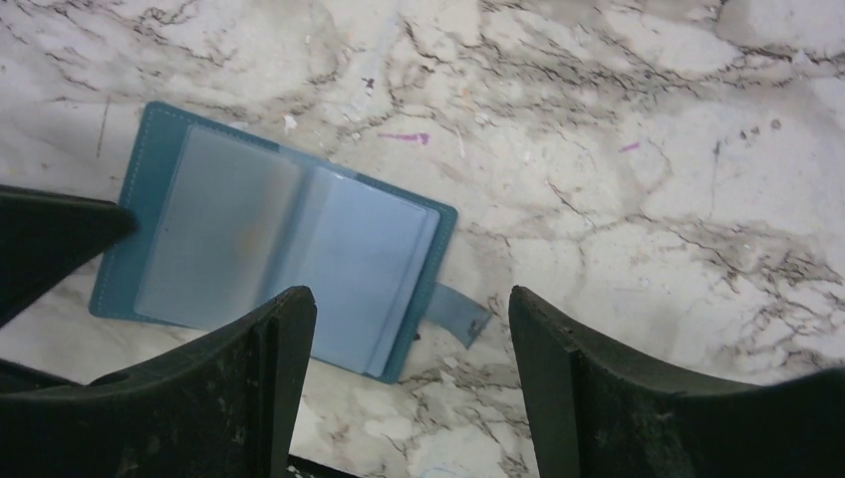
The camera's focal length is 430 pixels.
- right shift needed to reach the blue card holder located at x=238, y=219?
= no
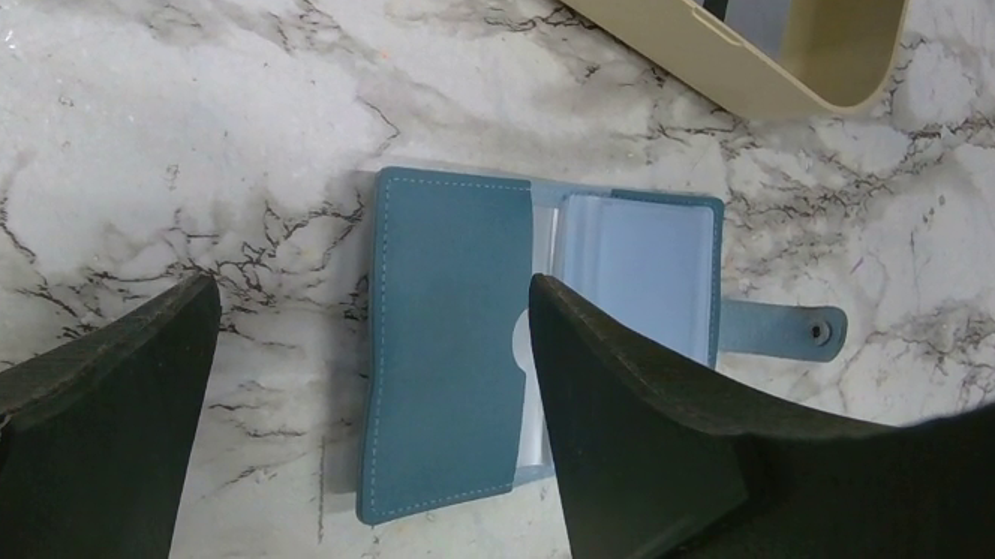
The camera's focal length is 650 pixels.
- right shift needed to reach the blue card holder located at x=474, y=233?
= yes
